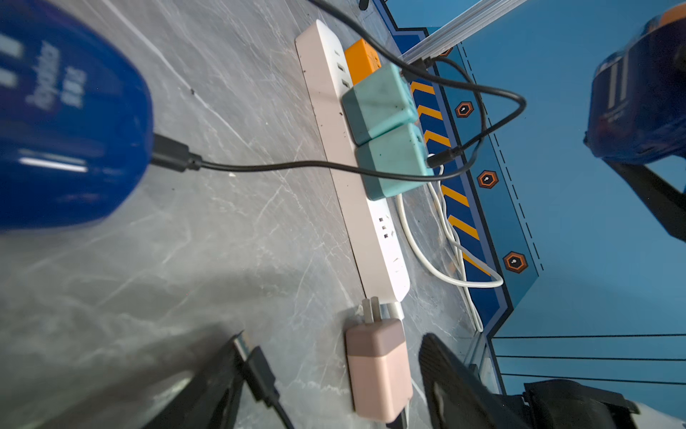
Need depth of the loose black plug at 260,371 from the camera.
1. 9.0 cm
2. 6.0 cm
1

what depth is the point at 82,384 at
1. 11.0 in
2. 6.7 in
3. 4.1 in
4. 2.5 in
4

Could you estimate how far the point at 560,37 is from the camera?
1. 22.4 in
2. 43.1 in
1

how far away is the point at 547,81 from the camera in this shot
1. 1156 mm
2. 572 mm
2

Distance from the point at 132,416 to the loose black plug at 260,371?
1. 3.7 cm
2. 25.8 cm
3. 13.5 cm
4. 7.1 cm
1

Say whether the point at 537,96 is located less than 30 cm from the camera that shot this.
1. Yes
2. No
2

